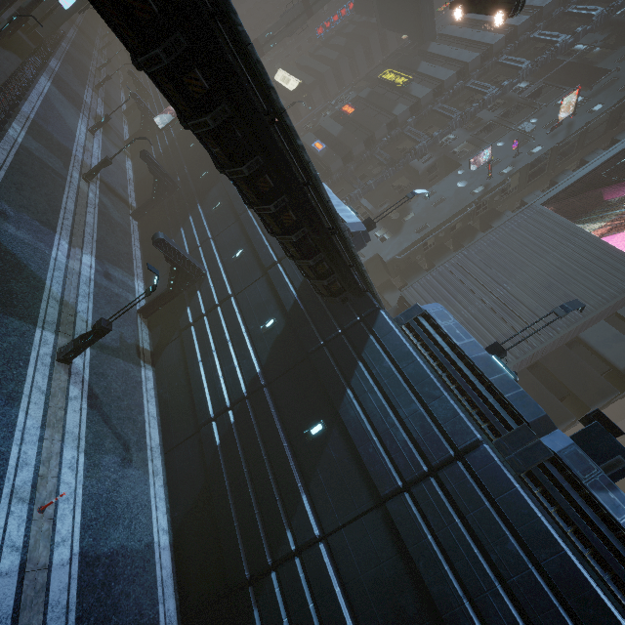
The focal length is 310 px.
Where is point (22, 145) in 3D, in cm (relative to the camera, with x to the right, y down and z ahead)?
(-1801, -1042, 1944)

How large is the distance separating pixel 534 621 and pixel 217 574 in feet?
31.2

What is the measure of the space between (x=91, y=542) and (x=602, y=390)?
89.4 feet

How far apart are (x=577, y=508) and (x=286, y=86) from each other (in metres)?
65.3

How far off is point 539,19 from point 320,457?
49.4 m

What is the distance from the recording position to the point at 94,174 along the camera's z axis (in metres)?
23.4

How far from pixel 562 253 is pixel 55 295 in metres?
30.4

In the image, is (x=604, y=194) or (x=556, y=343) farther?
(x=604, y=194)

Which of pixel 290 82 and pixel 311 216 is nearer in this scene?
pixel 311 216

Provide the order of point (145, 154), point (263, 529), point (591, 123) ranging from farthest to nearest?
1. point (591, 123)
2. point (145, 154)
3. point (263, 529)

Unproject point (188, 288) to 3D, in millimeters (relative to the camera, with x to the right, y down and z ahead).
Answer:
(-7634, -1479, 19312)

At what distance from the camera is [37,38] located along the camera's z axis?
30.7m

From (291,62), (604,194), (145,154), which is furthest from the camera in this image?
(291,62)

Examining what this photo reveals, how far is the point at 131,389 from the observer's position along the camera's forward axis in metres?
15.2

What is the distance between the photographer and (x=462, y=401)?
10.5 metres

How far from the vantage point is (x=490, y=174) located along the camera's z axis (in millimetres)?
28672

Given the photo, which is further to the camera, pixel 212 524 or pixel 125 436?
pixel 125 436

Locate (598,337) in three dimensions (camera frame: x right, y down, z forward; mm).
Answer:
(19310, 1683, 21125)

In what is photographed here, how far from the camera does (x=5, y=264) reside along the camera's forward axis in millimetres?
13250

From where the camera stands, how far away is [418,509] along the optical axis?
9.44 m

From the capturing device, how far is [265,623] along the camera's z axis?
9.55 metres

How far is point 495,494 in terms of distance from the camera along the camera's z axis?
28.5 feet

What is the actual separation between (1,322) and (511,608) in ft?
59.7
